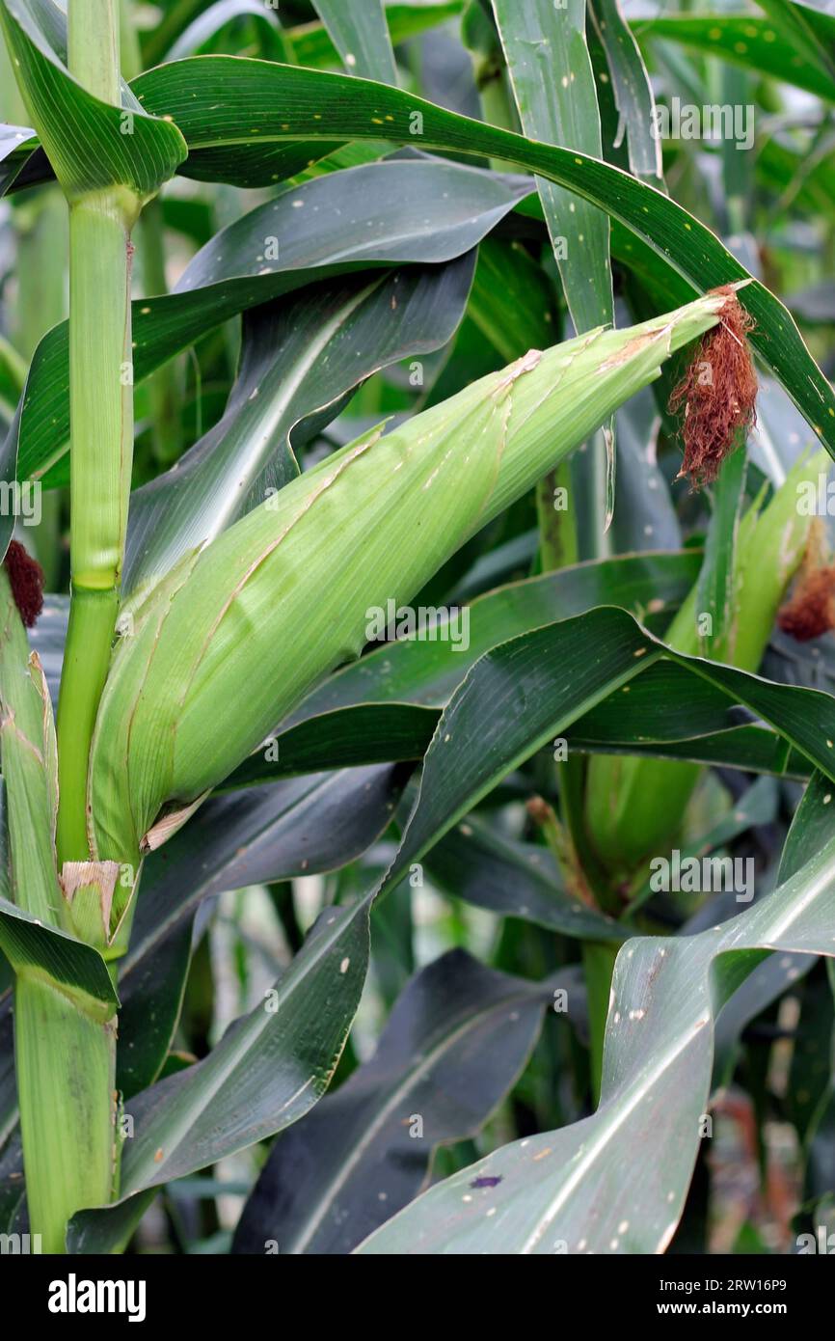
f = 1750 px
Which one is more distant from the lens: the green husk near (336, 569) or the spot at (600, 844)? Tell me briefly.
=> I think the spot at (600, 844).
Could you estimate how far the curved leaf near (395, 1108) is from the camera, in centimeters? Round it. Tell me briefly.
=> 74 cm or so.
How far does the spot at (222, 129) lie from the point of view of this shot, in centimeters? Round it. Tell me briefly.
=> About 60 cm.
